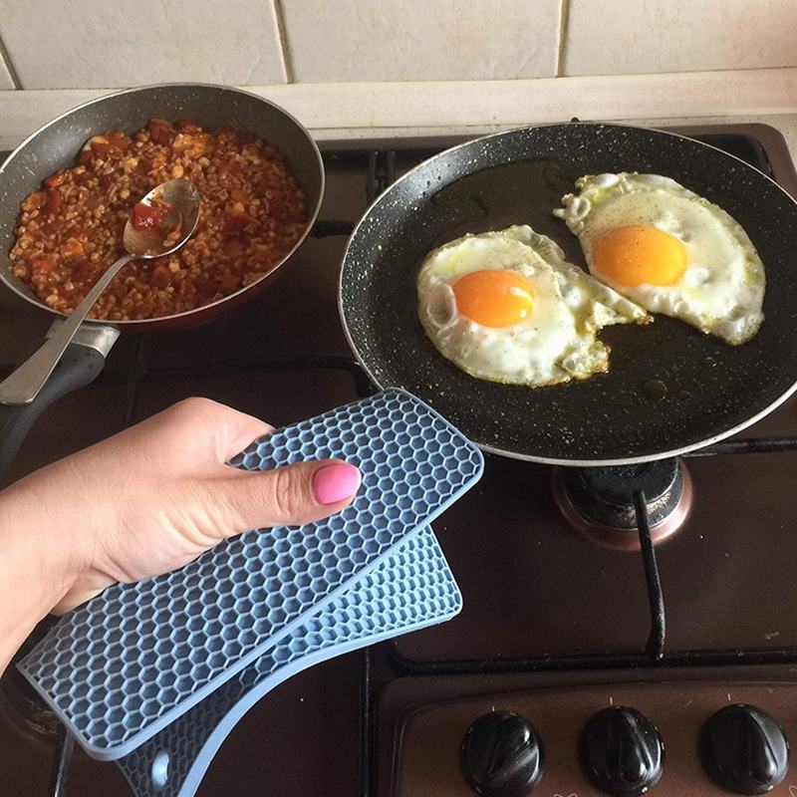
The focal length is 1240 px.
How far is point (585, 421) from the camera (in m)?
0.569
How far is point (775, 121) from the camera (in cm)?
68.6
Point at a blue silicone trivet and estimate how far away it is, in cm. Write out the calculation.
Position in the image: (250, 577)
Edges: (59, 716), (449, 425)
Apparent span = sqrt((449 - 59)**2 + (716 - 425)**2) = 487 px
Actual span ~ 17.9 cm
Distance from the camera = focal length * actual span / apparent span = 1240 * 17.9 / 487 = 45.6 cm
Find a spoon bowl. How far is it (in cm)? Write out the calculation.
Position in the image: (170, 220)
Edges: (112, 267), (194, 185)
Apparent span = sqrt((194 - 112)**2 + (267 - 185)**2) = 116 px
Actual span ~ 6.1 cm
Distance from the camera = focal length * actual span / apparent span = 1240 * 6.1 / 116 = 65.2 cm
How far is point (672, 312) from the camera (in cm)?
60.9
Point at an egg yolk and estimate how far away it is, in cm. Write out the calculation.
Position in the image: (639, 256)
Edges: (592, 252), (685, 260)
Apparent span = sqrt((685 - 592)**2 + (260 - 252)**2) = 93 px
Actual span ~ 4.7 cm
Distance from the camera = focal length * actual span / apparent span = 1240 * 4.7 / 93 = 62.7 cm
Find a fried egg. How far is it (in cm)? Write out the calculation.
Position in the image: (517, 309)
Edges: (417, 281), (647, 319)
Apparent span = sqrt((647 - 417)**2 + (319 - 281)**2) = 233 px
Actual span ~ 11.4 cm
Distance from the camera = focal length * actual span / apparent span = 1240 * 11.4 / 233 = 60.7 cm
